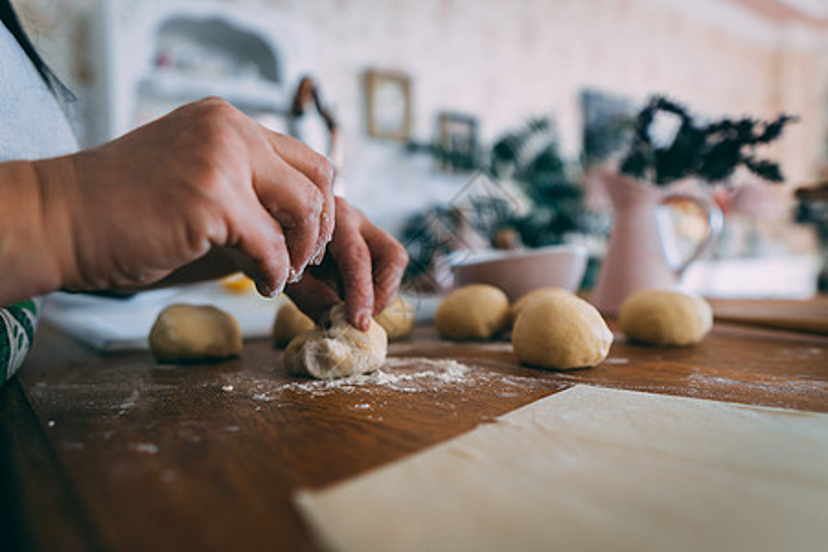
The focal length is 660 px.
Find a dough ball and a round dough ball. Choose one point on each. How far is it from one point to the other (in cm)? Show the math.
Dough ball: pixel (560, 333), depth ~ 41.6 cm
Round dough ball: pixel (337, 350), depth ~ 39.9 cm
Gap across the image ~ 13.8 cm
Depth gap = 41.6 - 39.9 = 1.7 cm
Distance = sqrt(gap across the image**2 + depth gap**2) = sqrt(13.8**2 + 1.7**2) = 13.9 cm
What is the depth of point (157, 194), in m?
0.278
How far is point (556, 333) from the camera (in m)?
0.417
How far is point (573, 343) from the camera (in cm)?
41.4
